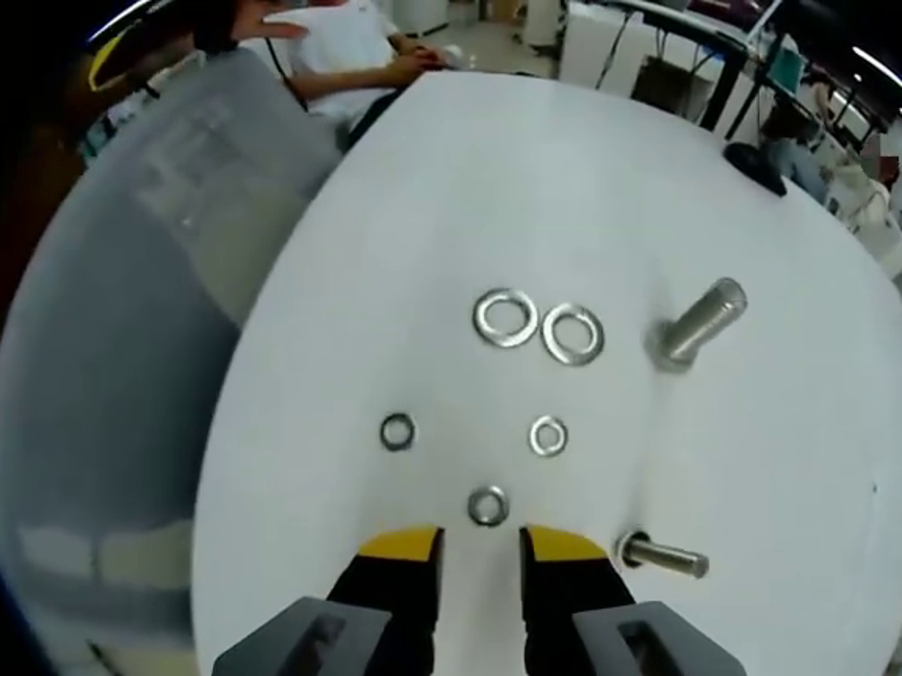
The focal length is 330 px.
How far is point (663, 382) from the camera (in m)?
0.161
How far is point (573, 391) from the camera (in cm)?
16.1
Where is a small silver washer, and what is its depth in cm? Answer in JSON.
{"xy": [506, 340], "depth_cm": 16.9}
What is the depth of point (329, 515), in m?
0.143
